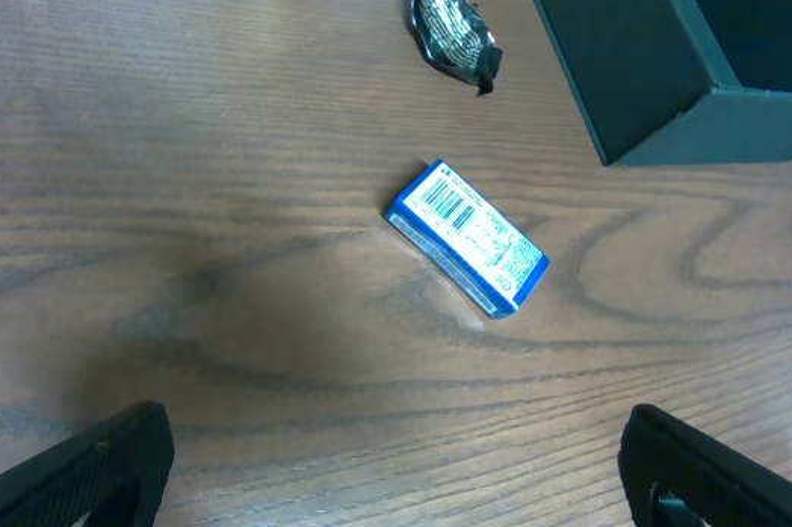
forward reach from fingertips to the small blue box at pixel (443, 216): 14.4cm
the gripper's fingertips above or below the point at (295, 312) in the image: Below
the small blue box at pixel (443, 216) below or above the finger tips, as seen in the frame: Above
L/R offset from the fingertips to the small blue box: Right: 2.4cm
